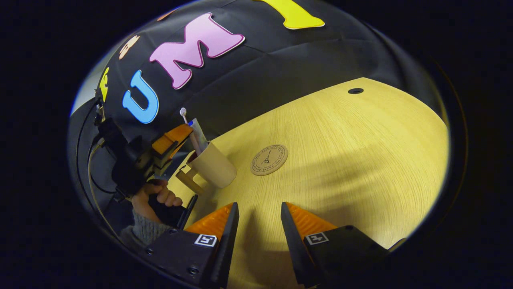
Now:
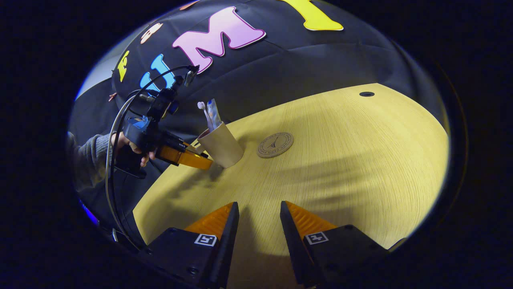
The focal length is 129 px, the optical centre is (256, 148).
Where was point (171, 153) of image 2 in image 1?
moved
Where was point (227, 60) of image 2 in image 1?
[208, 71]
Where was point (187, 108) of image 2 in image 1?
[172, 125]
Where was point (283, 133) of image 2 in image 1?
[276, 145]
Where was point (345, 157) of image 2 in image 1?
[346, 168]
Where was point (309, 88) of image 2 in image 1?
[295, 91]
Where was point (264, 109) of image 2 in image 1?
[252, 118]
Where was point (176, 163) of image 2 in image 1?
moved
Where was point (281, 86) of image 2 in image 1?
[265, 92]
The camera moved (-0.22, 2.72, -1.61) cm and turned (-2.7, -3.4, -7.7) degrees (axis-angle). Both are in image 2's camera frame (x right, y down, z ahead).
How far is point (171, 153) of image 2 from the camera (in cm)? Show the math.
Same point in image 1: it moved, so can't triangulate
Depth by eye ≈ 22.3 cm
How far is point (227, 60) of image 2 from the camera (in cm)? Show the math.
Same point in image 1: (208, 71)
Lens distortion: too large to triangulate
Depth by eye ≈ 39.2 cm
